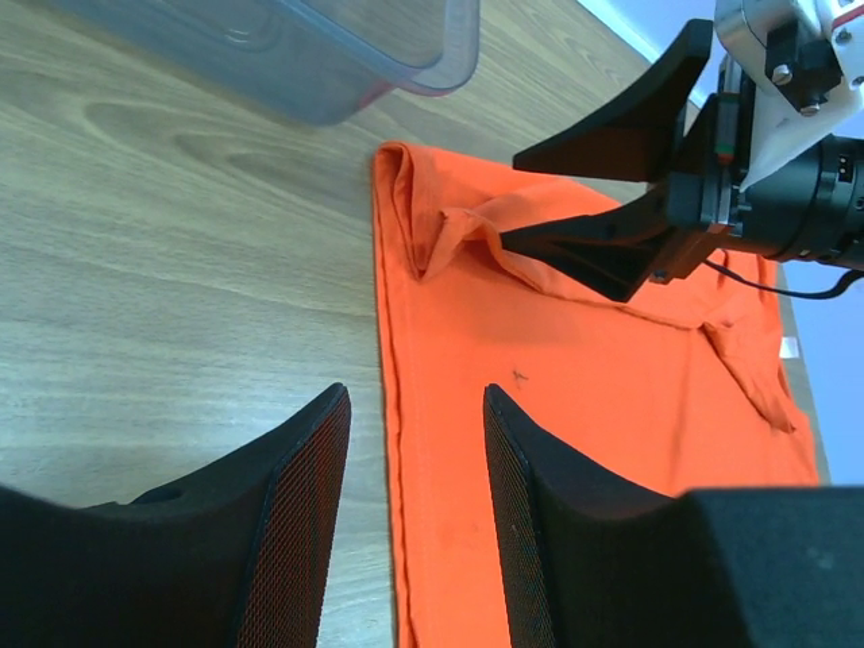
Q1. Where is the orange fabric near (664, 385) left-right relative to the gripper fingers, and how far?
A: 20.4 centimetres left
B: 20.4 centimetres right
A1. B

Q2. Is the orange fabric still farther away than 7 centimetres along the line the tool tip is pointing?
A: Yes
B: No
A2. A

